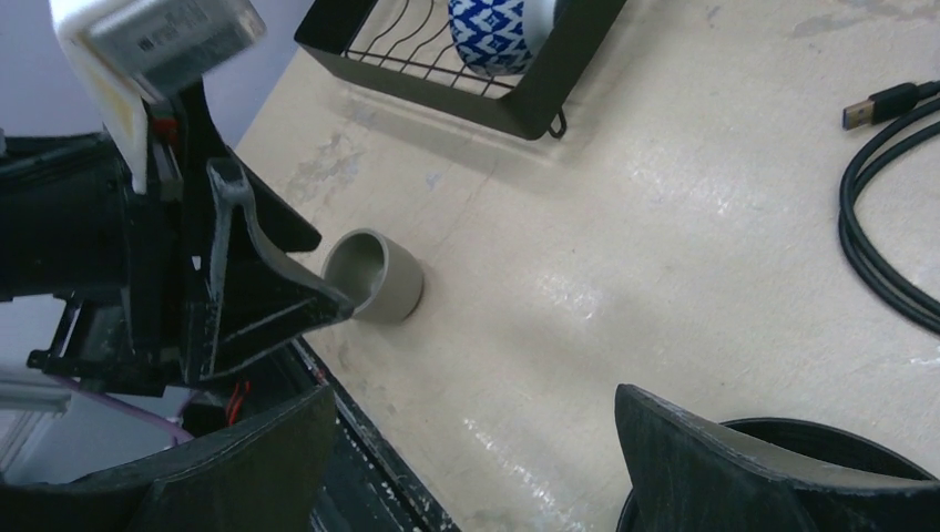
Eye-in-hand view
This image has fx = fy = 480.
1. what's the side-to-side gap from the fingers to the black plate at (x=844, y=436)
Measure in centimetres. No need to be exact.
Should be 16 centimeters to the right.
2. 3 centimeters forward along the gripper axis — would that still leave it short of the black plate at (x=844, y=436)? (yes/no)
no
